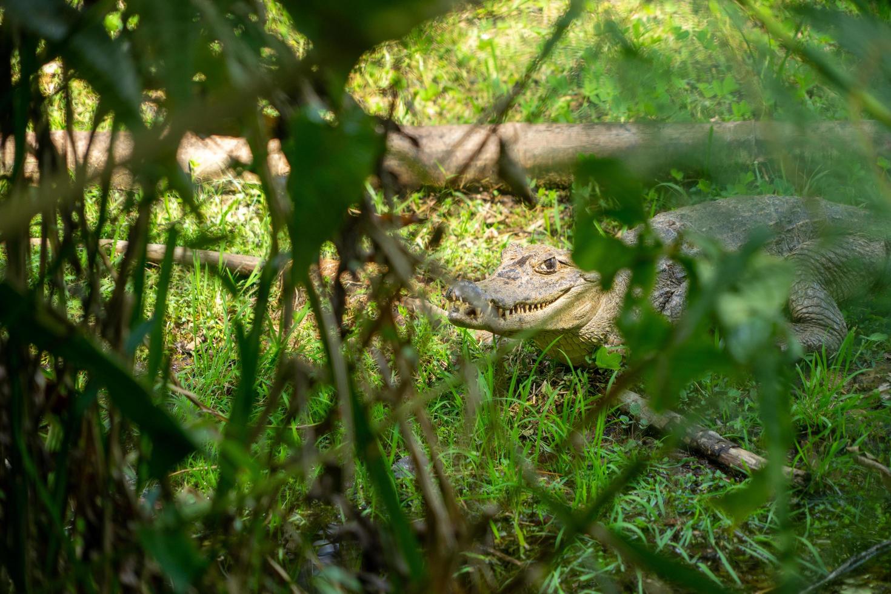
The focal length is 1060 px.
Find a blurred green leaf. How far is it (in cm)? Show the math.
Location: (326, 174)
Edge pixels: (297, 270), (348, 108)
Apparent size = √((348 - 297)² + (270 - 108)²) = 170 px
Physical size ≈ 11.9 cm
Distance = focal length · physical size / apparent size = 1060 · 11.9 / 170 = 74.2 cm
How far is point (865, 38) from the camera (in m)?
0.794
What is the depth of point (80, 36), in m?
0.786
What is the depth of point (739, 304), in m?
0.774
